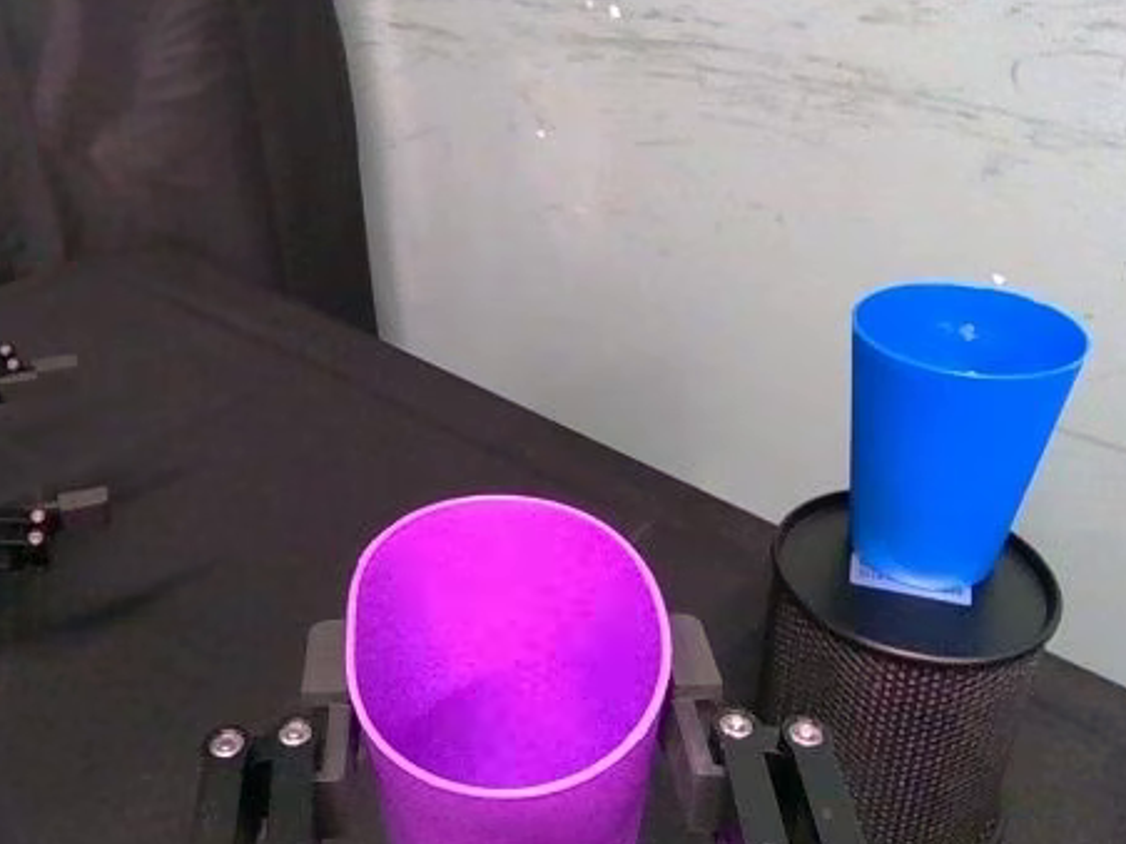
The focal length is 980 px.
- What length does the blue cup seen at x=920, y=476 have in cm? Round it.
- My estimate is 9 centimeters.
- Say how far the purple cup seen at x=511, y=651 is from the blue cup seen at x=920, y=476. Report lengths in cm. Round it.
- My estimate is 17 centimeters.
